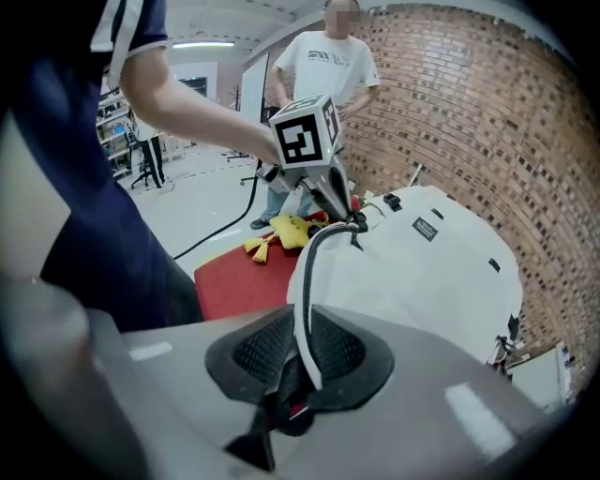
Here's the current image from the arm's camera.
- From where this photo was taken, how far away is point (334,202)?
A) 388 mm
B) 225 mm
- B
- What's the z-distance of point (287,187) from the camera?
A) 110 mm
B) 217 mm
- B
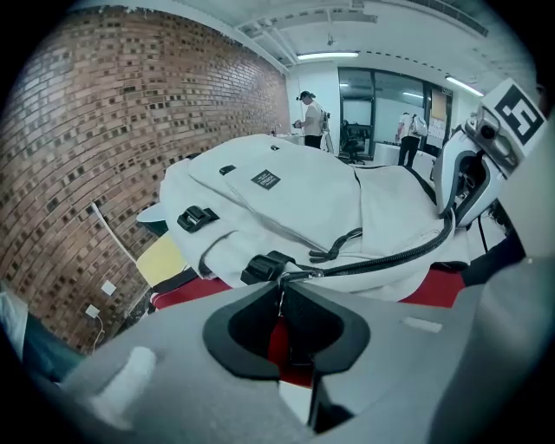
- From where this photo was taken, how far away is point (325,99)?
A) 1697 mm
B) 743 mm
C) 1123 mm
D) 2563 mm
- D
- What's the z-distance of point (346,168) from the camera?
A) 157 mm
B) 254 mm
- B
